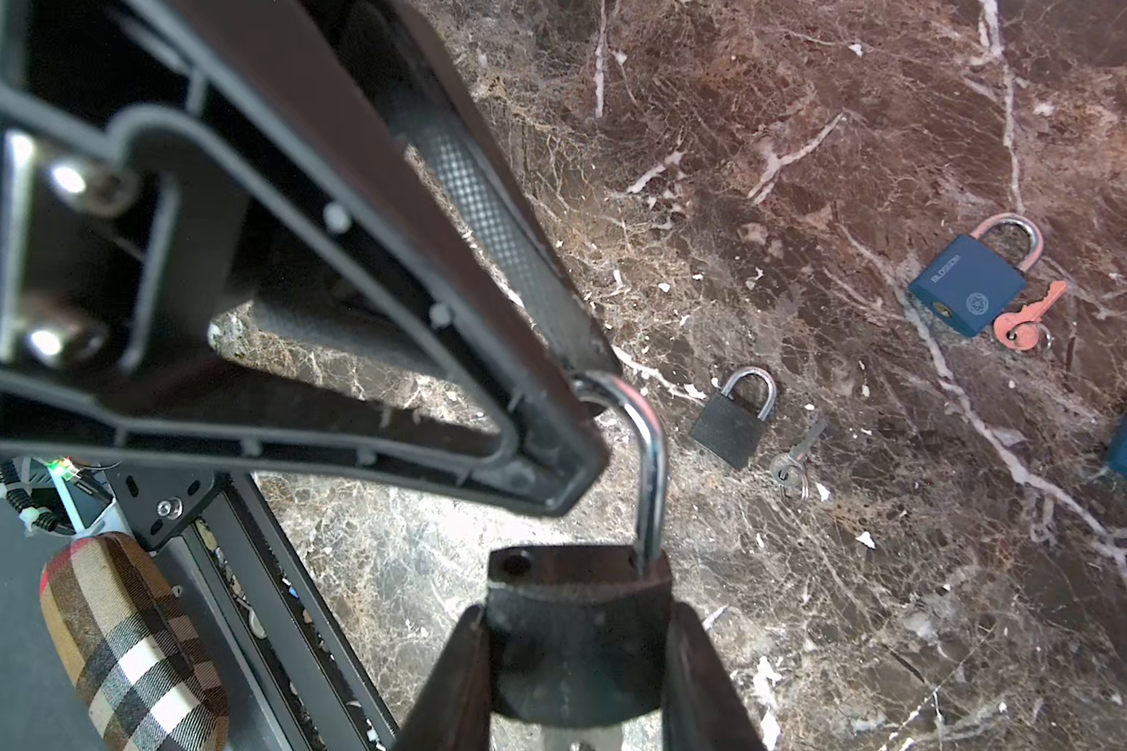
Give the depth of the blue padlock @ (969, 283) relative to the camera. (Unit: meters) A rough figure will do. 0.25 meters, roughly.
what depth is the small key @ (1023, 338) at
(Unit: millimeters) The camera is 249 millimeters from the small key @ (1023, 338).
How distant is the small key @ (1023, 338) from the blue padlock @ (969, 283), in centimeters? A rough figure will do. It comes to 4 centimeters.
